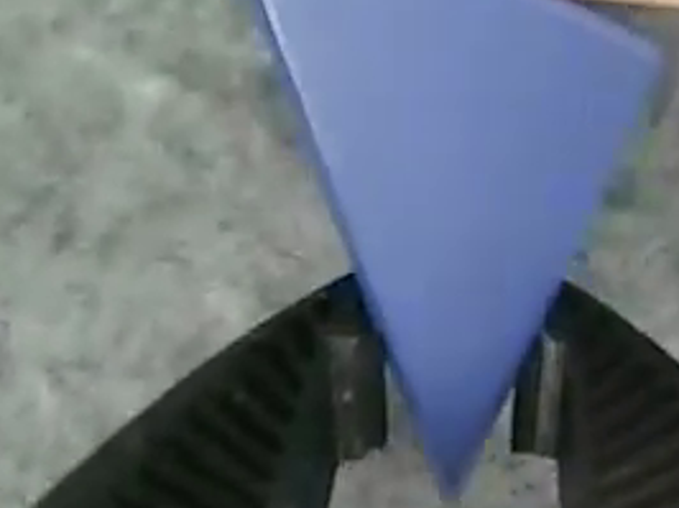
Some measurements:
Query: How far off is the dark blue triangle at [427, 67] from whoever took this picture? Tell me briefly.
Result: The estimated depth of the dark blue triangle at [427, 67] from the camera is 10.9 cm.
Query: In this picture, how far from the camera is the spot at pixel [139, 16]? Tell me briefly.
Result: The depth of the spot at pixel [139, 16] is 11.8 cm.
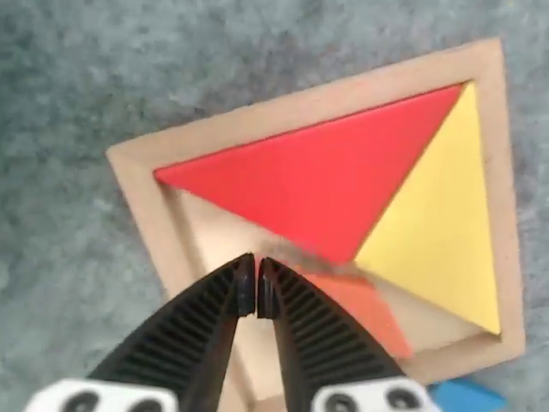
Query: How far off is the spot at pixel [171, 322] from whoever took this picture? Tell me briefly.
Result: The estimated depth of the spot at pixel [171, 322] from the camera is 9.4 cm.
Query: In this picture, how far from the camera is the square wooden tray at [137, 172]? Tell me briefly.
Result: The depth of the square wooden tray at [137, 172] is 11.9 cm.
